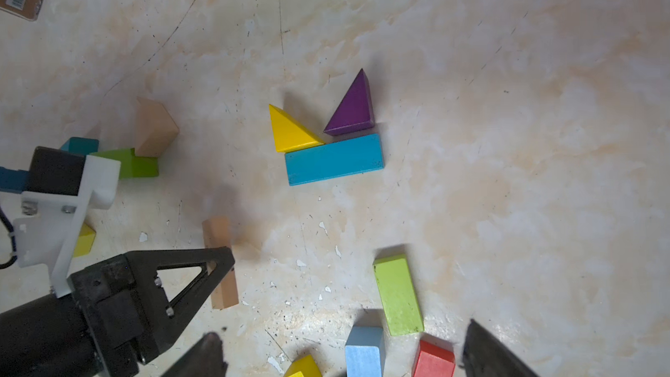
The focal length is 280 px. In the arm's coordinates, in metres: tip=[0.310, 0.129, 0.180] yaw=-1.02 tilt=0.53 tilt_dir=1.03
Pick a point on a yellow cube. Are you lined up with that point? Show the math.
Yellow cube: pixel (302, 376)
Where the gripper would land: (395, 248)
Error right in the image: about -0.082 m
Error up in the image: about -0.112 m
Image right, in the arm's axes = (cos(yaw), sin(yaw)) = (cos(-1.02), sin(-1.02)) = (0.523, -0.852)
Image up, in the arm's axes = (-sin(yaw), cos(yaw)) = (0.852, 0.523)
Move = error right * image right + error up * image up = -0.082 * (0.523, -0.852) + (-0.112) * (0.852, 0.523) = (-0.138, 0.011) m
New position = tip + move = (0.310, 0.129) + (-0.138, 0.011) = (0.172, 0.140) m
Distance to move = sqrt((-0.138)^2 + 0.011^2) = 0.138 m
Lined up (within 0.02 m)? 0.138 >= 0.02, so no
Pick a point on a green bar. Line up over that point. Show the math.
Green bar: pixel (391, 269)
Where the gripper would land: (395, 248)
Error right in the image: about -0.002 m
Error up in the image: about -0.014 m
Image right, in the arm's axes = (cos(yaw), sin(yaw)) = (cos(-1.02), sin(-1.02)) = (0.523, -0.852)
Image up, in the arm's axes = (-sin(yaw), cos(yaw)) = (0.852, 0.523)
Move = error right * image right + error up * image up = -0.002 * (0.523, -0.852) + (-0.014) * (0.852, 0.523) = (-0.013, -0.006) m
New position = tip + move = (0.310, 0.129) + (-0.013, -0.006) = (0.297, 0.123) m
Distance to move = sqrt((-0.013)^2 + (-0.006)^2) = 0.014 m
Lined up before moving (within 0.02 m)? 0.014 < 0.02, so yes
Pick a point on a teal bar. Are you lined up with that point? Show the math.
Teal bar: pixel (352, 156)
Where the gripper would land: (395, 248)
Error right in the image: about -0.037 m
Error up in the image: about 0.078 m
Image right, in the arm's axes = (cos(yaw), sin(yaw)) = (cos(-1.02), sin(-1.02)) = (0.523, -0.852)
Image up, in the arm's axes = (-sin(yaw), cos(yaw)) = (0.852, 0.523)
Move = error right * image right + error up * image up = -0.037 * (0.523, -0.852) + 0.078 * (0.852, 0.523) = (0.047, 0.072) m
New position = tip + move = (0.310, 0.129) + (0.047, 0.072) = (0.357, 0.201) m
Distance to move = sqrt(0.047^2 + 0.072^2) = 0.086 m
Lined up (within 0.02 m)? 0.086 >= 0.02, so no
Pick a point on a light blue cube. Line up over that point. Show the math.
Light blue cube: pixel (366, 338)
Where the gripper would land: (395, 248)
Error right in the image: about -0.023 m
Error up in the image: about -0.072 m
Image right, in the arm's axes = (cos(yaw), sin(yaw)) = (cos(-1.02), sin(-1.02)) = (0.523, -0.852)
Image up, in the arm's axes = (-sin(yaw), cos(yaw)) = (0.852, 0.523)
Move = error right * image right + error up * image up = -0.023 * (0.523, -0.852) + (-0.072) * (0.852, 0.523) = (-0.073, -0.018) m
New position = tip + move = (0.310, 0.129) + (-0.073, -0.018) = (0.237, 0.111) m
Distance to move = sqrt((-0.073)^2 + (-0.018)^2) = 0.075 m
Lined up before moving (within 0.02 m)? 0.075 >= 0.02, so no
